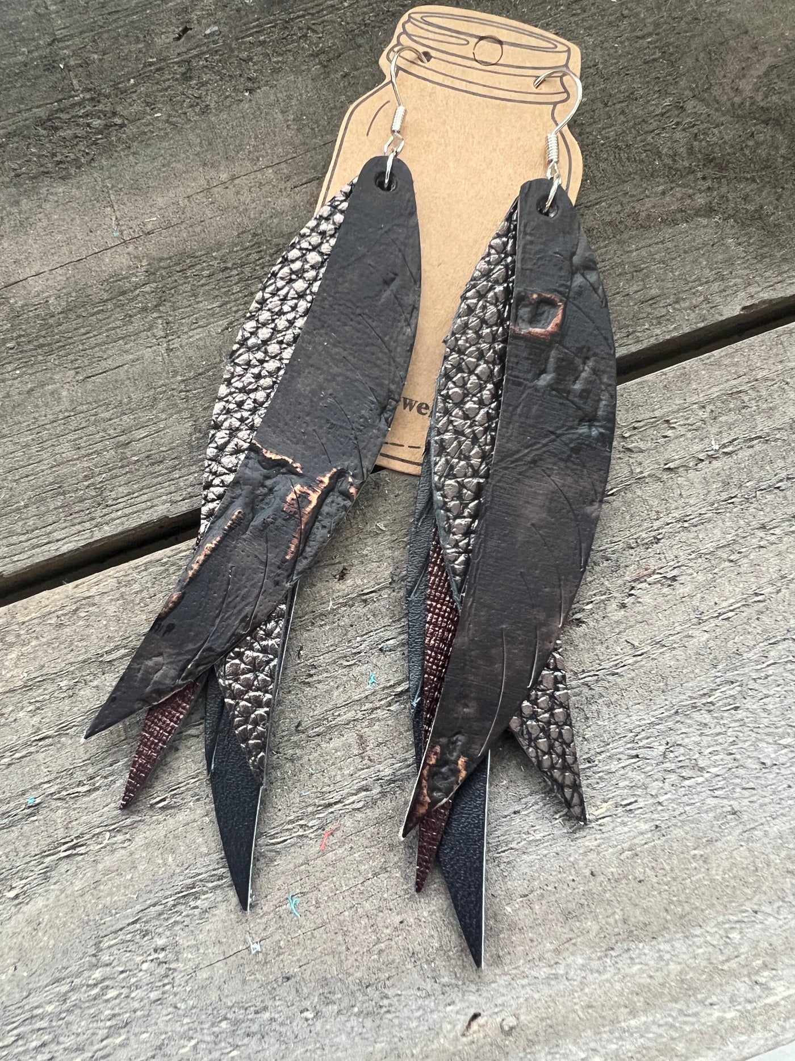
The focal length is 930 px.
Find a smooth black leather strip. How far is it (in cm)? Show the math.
Pixel: (531, 494)
Endpoints: (404, 833), (563, 191)
Span in pixels = √((563 − 404)² + (833 − 191)²) = 661 px
Real span ≈ 9.7 cm
Depth = focal length × real span ÷ span in pixels = 930 × 9.7 ÷ 661 = 13.6 cm
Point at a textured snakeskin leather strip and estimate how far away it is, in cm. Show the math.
Pixel: (468, 483)
Endpoints: (510, 212), (573, 817)
Span in pixels = √((573 − 510)² + (817 − 212)²) = 608 px
Real span ≈ 9.0 cm
Depth = focal length × real span ÷ span in pixels = 930 × 9.0 ÷ 608 = 13.8 cm
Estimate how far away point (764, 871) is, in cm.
14.1
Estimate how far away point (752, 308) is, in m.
0.156
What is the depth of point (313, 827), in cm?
14.2
